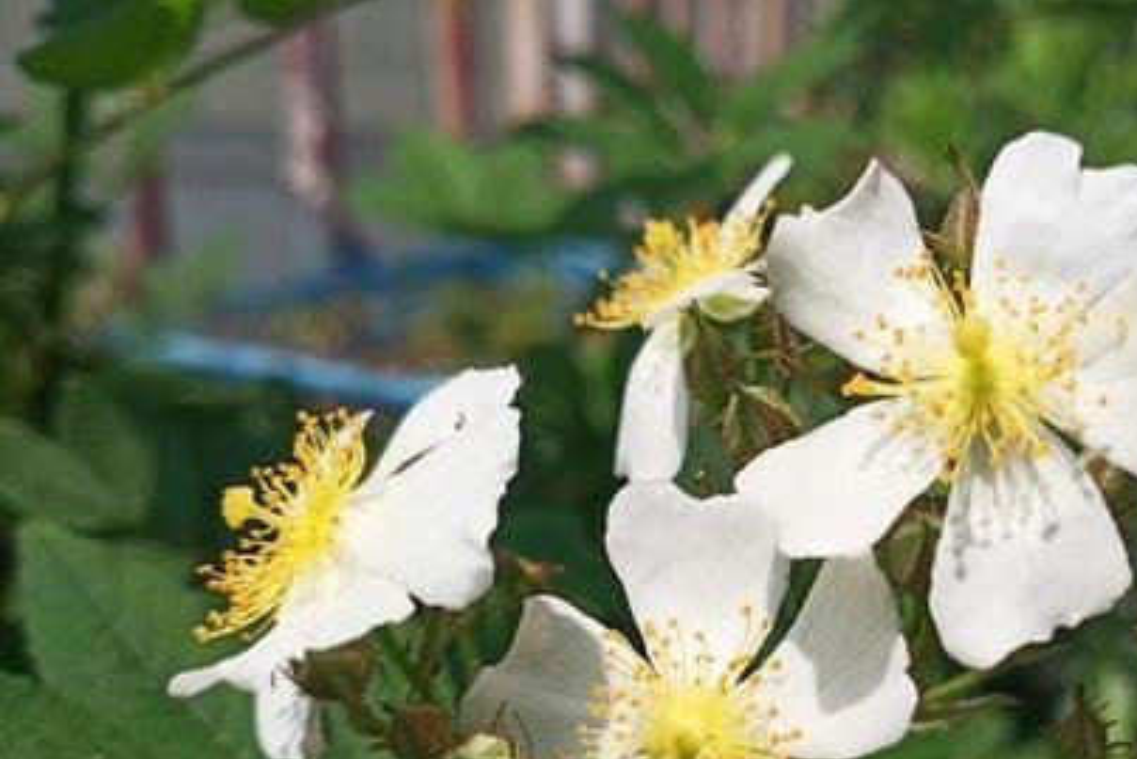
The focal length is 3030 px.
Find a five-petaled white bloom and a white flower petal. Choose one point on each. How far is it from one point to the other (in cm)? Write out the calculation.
Five-petaled white bloom: pixel (997, 382), depth ≈ 17.6 cm
White flower petal: pixel (289, 641), depth ≈ 16.8 cm
Difference in the image plane ≈ 4.2 cm
Depth difference = 17.6 - 16.8 = 0.8 cm
Straight-line distance = √(difference in the image plane² + depth difference²) = √(4.2² + 0.8²) = 4.3 cm
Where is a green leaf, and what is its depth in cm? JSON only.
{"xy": [125, 647], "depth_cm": 19.3}
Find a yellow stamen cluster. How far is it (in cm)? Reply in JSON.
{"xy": [684, 740], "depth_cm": 17.2}
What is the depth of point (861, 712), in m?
0.168
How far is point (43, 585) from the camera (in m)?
0.193
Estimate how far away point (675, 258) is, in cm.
19.4
